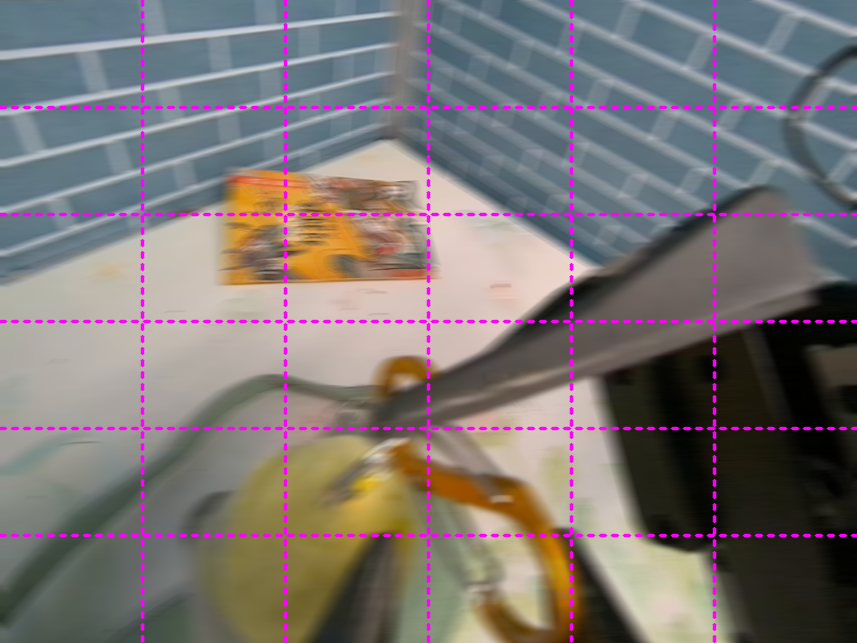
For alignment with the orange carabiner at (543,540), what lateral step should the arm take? Probably 13 mm to the right.
